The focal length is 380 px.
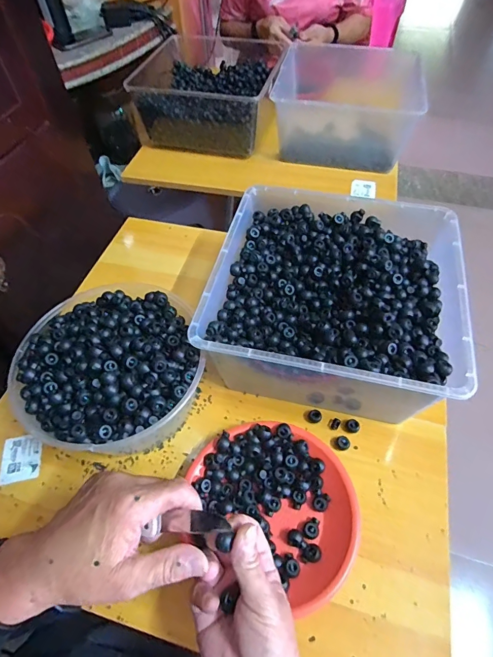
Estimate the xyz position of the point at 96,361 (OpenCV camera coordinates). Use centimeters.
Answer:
(-17.1, 3.7, 42.7)

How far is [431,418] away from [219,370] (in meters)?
0.29

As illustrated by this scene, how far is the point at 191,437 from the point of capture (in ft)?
1.62

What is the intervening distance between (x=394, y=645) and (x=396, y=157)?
0.80m

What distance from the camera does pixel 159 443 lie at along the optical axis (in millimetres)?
486

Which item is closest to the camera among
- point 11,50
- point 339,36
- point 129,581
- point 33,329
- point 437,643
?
point 129,581

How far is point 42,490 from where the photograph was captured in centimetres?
45.9

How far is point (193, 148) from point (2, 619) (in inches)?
33.68

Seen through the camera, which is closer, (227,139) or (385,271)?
(385,271)

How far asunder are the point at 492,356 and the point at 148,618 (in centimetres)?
110.3

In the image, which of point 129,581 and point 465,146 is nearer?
point 129,581

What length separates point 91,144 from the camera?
4.710 feet

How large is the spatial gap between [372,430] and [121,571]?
334mm

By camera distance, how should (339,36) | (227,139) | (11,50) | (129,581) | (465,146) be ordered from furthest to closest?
(465,146) > (339,36) > (227,139) > (11,50) > (129,581)

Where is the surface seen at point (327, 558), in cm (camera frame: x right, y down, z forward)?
(8.6, 24.4, 39.8)

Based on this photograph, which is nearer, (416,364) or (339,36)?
(416,364)

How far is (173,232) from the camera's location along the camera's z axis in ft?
2.34

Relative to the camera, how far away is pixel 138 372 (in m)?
0.44

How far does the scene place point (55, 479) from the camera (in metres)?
0.47

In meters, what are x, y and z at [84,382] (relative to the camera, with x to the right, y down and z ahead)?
(-0.183, 0.061, 0.427)

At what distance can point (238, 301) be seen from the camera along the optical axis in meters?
0.51

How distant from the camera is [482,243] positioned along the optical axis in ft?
4.23

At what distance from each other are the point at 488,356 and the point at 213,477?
3.280 feet
